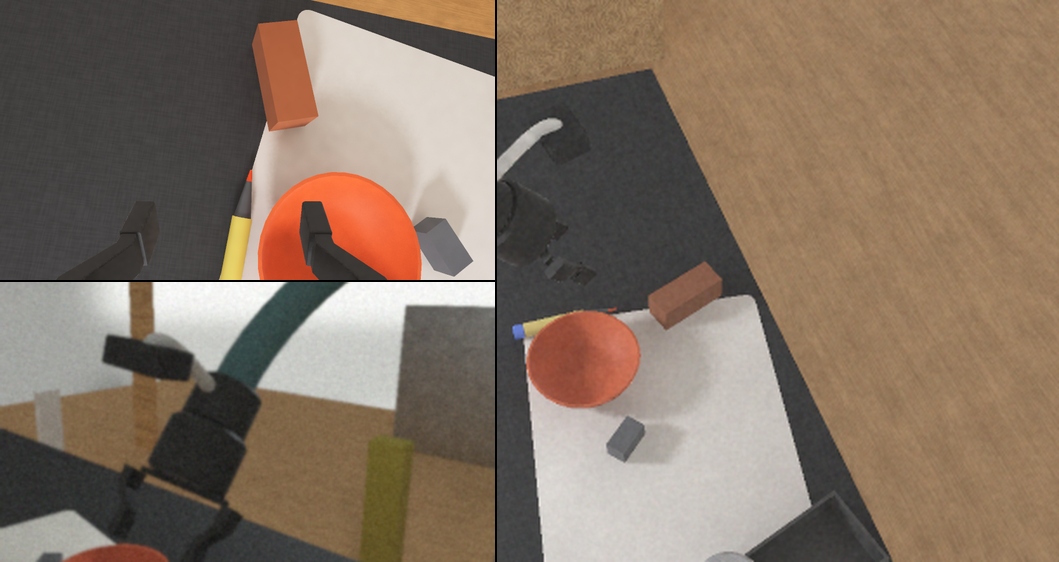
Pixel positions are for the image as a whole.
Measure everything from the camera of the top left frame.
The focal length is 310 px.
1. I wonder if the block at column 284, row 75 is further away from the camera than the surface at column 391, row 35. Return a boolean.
false
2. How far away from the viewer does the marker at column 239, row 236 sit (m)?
0.247
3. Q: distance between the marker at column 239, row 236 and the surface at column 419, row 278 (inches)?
5.6
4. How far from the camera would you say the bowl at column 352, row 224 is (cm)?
27.4
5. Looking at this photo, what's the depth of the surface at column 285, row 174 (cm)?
27.8
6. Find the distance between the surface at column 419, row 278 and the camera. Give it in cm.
23.7
